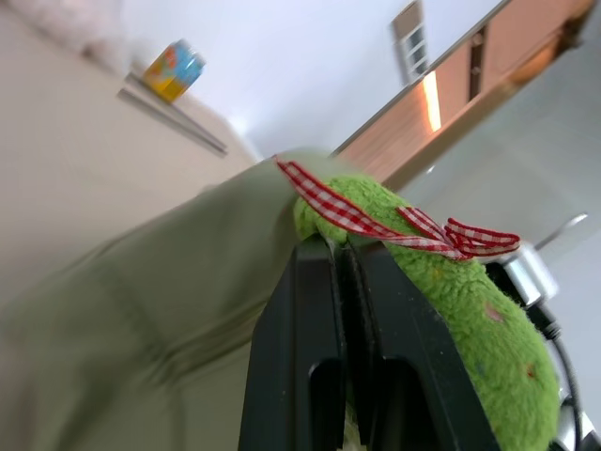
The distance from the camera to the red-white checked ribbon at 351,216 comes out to 10 cm.
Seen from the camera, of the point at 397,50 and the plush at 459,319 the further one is the point at 397,50.
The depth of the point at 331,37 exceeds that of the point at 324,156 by 75 cm.
